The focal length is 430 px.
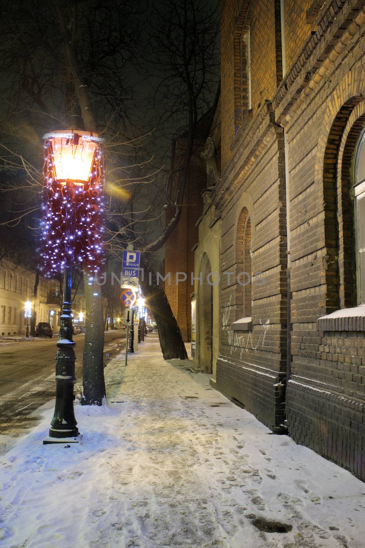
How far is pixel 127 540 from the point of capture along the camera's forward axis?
3023mm

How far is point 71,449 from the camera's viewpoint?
5313 mm

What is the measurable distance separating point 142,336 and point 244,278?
30333 mm

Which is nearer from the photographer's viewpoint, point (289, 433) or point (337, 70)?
point (337, 70)

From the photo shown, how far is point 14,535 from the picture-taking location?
306 cm

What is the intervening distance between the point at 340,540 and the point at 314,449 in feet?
7.10

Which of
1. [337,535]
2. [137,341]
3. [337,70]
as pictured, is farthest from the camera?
[137,341]

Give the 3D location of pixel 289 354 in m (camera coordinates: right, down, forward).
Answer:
(1.53, 1.16, 6.16)

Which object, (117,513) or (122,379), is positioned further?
(122,379)

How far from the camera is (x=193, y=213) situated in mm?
32165

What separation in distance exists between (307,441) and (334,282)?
6.51 ft

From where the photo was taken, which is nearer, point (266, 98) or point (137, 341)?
point (266, 98)

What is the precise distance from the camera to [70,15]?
10015 millimetres

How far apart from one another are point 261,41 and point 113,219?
6.90 metres

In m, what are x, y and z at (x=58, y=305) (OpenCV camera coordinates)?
(-20.39, 5.16, 70.15)

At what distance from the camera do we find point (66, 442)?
18.0 ft

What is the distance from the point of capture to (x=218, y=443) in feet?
18.3

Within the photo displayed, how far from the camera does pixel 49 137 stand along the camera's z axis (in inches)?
247

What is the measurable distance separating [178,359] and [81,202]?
1239cm

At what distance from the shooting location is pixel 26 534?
3069mm

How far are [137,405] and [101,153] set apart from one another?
4.76m

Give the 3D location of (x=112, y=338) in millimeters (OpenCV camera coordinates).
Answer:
(-7717, 7028, 46977)

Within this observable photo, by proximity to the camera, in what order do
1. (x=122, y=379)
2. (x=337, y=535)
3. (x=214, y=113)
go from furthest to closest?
1. (x=214, y=113)
2. (x=122, y=379)
3. (x=337, y=535)
